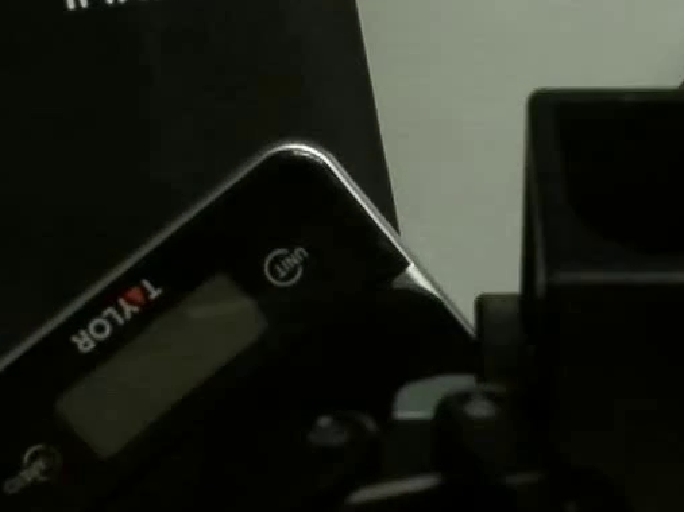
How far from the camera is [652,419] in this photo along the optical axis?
0.12 metres

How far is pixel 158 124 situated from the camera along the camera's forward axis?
28.9cm

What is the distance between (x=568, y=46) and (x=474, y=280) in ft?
0.27

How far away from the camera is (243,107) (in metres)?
0.29

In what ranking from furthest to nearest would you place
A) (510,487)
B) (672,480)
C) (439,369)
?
(439,369)
(672,480)
(510,487)

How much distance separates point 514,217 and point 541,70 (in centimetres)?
4.8

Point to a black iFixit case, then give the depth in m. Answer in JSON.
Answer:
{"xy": [111, 80], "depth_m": 0.288}

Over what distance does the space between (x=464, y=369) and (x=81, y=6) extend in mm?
148

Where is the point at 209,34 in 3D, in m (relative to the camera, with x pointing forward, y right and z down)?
(0.285, -0.036, -0.063)

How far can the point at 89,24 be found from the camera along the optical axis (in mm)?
286

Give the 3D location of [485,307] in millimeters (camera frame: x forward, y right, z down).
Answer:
(157, 23, 8)

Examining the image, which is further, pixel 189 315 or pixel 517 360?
pixel 189 315

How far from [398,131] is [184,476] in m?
0.12

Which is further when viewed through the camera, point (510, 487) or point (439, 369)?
point (439, 369)

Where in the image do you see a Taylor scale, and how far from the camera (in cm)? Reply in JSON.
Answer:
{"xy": [176, 363], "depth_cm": 28.8}

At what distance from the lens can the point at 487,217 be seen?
31.5cm

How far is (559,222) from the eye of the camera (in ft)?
0.38

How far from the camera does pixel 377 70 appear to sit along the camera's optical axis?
0.31 m

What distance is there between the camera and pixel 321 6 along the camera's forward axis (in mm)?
287
